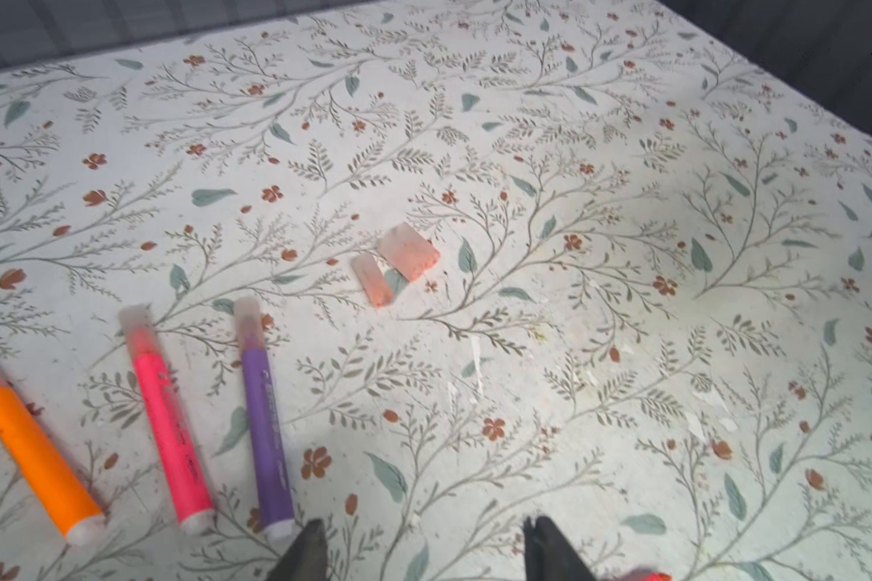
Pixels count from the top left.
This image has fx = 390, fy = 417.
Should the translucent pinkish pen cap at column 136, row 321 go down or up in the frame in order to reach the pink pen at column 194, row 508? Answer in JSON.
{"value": "down"}
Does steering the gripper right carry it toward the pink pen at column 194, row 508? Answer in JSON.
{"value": false}
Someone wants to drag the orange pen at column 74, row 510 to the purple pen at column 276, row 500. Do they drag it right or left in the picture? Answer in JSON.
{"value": "right"}
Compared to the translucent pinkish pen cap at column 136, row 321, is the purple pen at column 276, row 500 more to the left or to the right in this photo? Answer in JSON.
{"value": "right"}
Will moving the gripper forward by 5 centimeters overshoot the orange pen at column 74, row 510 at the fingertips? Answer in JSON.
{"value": false}
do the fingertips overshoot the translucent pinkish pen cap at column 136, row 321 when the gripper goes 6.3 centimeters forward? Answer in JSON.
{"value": false}
